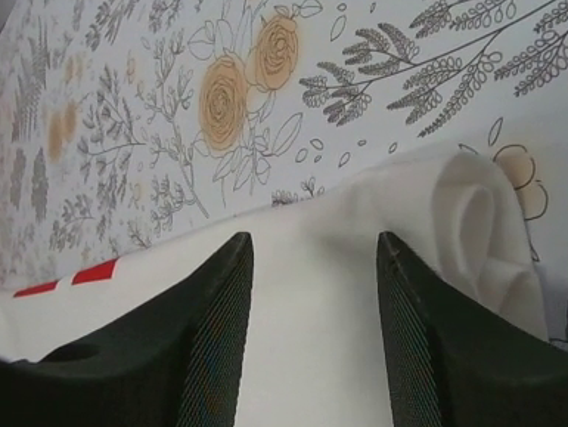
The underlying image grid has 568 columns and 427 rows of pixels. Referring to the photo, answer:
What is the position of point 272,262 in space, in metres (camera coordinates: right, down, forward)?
(-0.003, 0.015, 0.181)

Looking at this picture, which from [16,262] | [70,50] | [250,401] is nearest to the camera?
[250,401]

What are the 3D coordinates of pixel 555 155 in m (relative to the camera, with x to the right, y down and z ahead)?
(0.056, -0.012, 0.116)

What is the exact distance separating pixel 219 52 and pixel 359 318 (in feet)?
0.42

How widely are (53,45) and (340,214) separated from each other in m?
0.38

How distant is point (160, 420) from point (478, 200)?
0.280ft

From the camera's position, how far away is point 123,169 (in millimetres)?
326

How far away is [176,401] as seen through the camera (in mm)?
74

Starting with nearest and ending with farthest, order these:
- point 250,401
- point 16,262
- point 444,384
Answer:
point 444,384 → point 250,401 → point 16,262

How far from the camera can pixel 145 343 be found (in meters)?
0.08

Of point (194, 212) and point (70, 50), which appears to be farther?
point (70, 50)

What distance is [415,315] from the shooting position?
92 millimetres

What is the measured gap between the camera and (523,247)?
0.400 feet

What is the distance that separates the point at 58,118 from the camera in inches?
17.34

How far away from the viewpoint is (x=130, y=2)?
0.32 meters

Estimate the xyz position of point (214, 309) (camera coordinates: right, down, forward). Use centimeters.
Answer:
(-1.1, 1.6, 9.9)

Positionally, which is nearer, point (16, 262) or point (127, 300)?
point (127, 300)

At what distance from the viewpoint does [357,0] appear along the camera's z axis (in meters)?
0.16

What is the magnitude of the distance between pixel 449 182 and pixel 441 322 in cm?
4.9

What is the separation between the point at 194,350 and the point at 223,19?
177 millimetres

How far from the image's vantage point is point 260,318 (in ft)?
0.61

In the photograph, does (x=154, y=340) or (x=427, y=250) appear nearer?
(x=154, y=340)

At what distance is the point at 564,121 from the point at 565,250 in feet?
0.09
